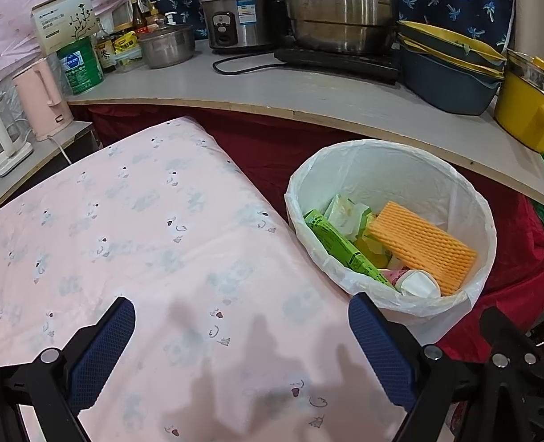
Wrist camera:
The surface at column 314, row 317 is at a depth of 20.6 centimeters.
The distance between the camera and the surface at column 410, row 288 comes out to 24.3 centimeters.
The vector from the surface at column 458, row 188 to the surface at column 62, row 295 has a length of 49.2 centimeters.
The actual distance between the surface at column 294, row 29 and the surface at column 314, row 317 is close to 60.0 centimeters.
